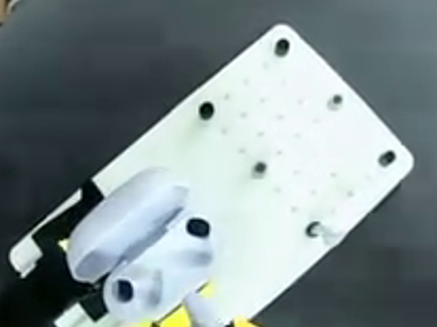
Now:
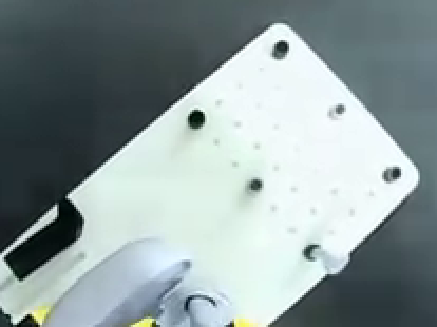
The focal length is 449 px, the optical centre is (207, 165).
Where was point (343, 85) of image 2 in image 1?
[340, 78]
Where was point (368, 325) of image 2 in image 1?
[369, 303]
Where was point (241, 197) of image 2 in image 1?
[247, 179]
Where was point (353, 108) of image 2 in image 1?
[350, 99]
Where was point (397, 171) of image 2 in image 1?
[392, 156]
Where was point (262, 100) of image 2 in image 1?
[267, 93]
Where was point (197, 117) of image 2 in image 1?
[207, 108]
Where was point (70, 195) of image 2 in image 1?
[94, 178]
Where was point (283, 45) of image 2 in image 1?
[285, 43]
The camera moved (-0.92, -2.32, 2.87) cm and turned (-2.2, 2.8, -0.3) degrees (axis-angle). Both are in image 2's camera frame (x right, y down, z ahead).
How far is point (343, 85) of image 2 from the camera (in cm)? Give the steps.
Same point in image 1: (340, 78)
Lens distortion: too large to triangulate
Estimated depth ≈ 31.4 cm
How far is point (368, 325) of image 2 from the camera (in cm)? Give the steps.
Same point in image 1: (369, 303)
Lens distortion: too large to triangulate
Estimated depth ≈ 29.5 cm
